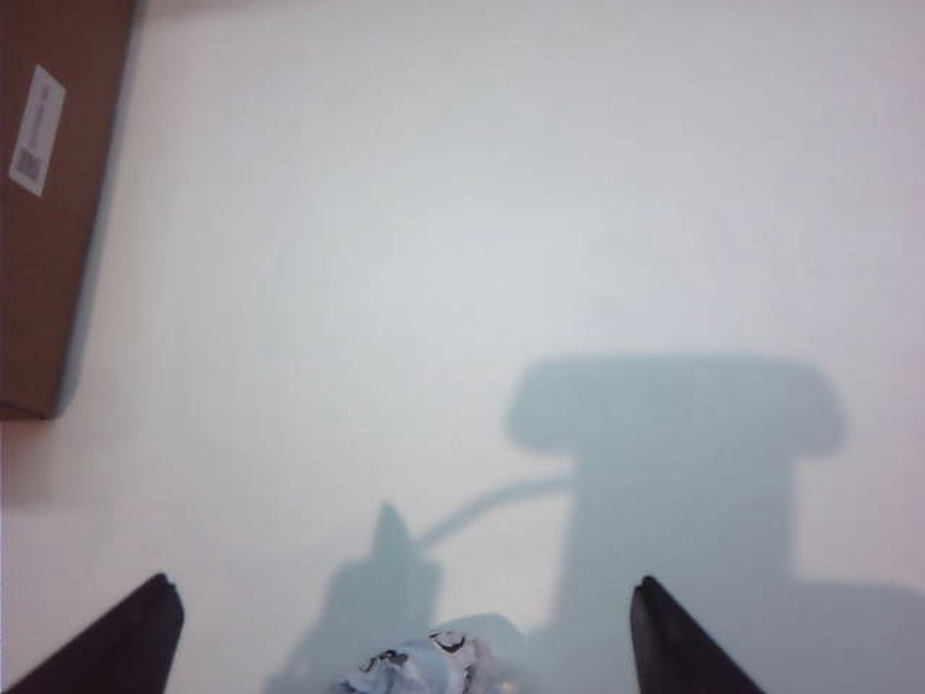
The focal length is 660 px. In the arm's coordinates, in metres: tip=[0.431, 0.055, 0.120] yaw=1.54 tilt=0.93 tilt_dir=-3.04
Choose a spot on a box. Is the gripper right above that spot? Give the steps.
Box: at (51, 217)
Spot straight below the gripper: (494, 601)
Offset right in the picture ≈ -0.145 m
Offset up in the picture ≈ 0.114 m
Picture right, in the arm's axes = (cos(yaw), sin(yaw)) = (cos(1.54), sin(1.54)) = (0.031, 1.000)
Picture up, in the arm's axes = (-sin(yaw), cos(yaw)) = (-1.000, 0.031)
Move = offset right × picture right + offset up × picture up = -0.145 × (0.031, 1.000) + 0.114 × (-1.000, 0.031) = (-0.118, -0.141) m
Target = tip + move = (0.431, 0.055) + (-0.118, -0.141) = (0.313, -0.086) m
Distance to move = √((-0.118)² + (-0.141)²) = 0.184 m
Lined up (within 0.02 m)? 0.184 ≥ 0.02, so no
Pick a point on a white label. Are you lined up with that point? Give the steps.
White label: at (36, 130)
Spot straight below the gripper: (494, 601)
Offset right in the picture ≈ -0.146 m
Offset up in the picture ≈ 0.139 m
Picture right, in the arm's axes = (cos(yaw), sin(yaw)) = (cos(1.54), sin(1.54)) = (0.031, 1.000)
Picture up, in the arm's axes = (-sin(yaw), cos(yaw)) = (-1.000, 0.031)
Move = offset right × picture right + offset up × picture up = -0.146 × (0.031, 1.000) + 0.139 × (-1.000, 0.031) = (-0.144, -0.142) m
Target = tip + move = (0.431, 0.055) + (-0.144, -0.142) = (0.287, -0.087) m
Distance to move = √((-0.144)² + (-0.142)²) = 0.202 m
Lined up (within 0.02 m)? 0.202 ≥ 0.02, so no
